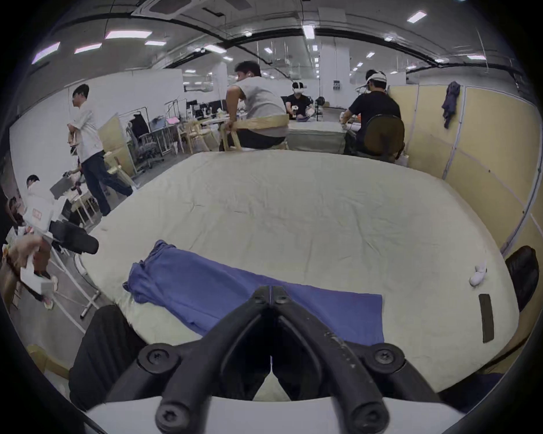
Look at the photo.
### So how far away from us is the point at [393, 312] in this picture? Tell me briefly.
Along the camera's viewing axis, the point at [393, 312] is 23.5 cm out.

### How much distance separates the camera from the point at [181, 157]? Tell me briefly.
The range from the camera to the point at [181, 157] is 306.4 cm.

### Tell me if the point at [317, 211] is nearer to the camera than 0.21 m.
no

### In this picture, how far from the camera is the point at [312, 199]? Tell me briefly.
The point at [312, 199] sits 55.9 cm from the camera.

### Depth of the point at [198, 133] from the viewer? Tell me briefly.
In this image, the depth of the point at [198, 133] is roughly 278.5 cm.

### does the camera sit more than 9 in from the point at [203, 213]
yes

